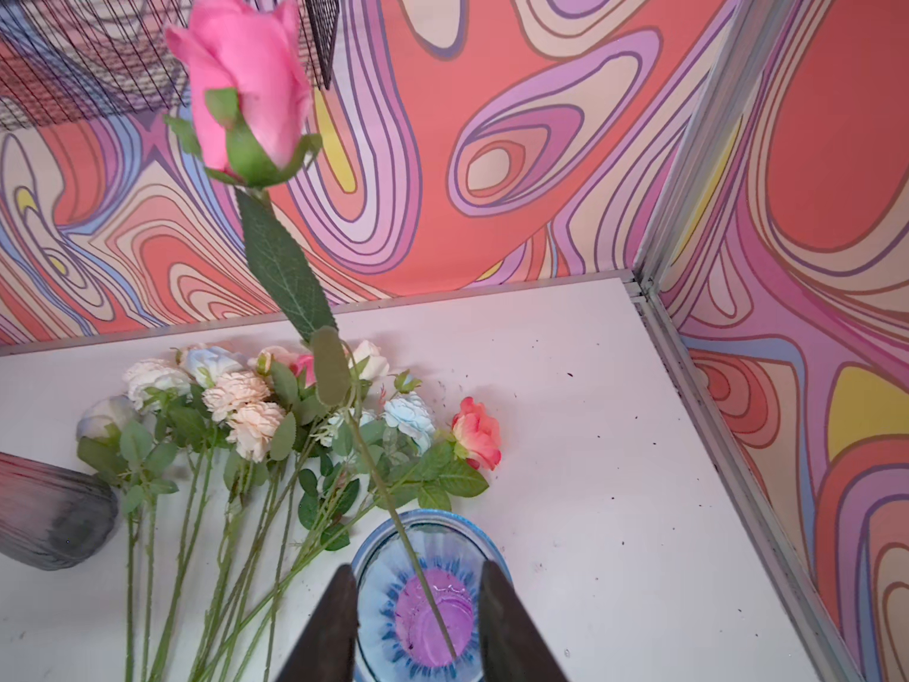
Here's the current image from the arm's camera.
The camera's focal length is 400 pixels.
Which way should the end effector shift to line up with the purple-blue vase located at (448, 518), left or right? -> right
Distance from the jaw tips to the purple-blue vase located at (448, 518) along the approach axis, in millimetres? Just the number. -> 118
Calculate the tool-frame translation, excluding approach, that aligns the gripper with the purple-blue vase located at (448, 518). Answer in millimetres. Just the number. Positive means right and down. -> [27, 109]
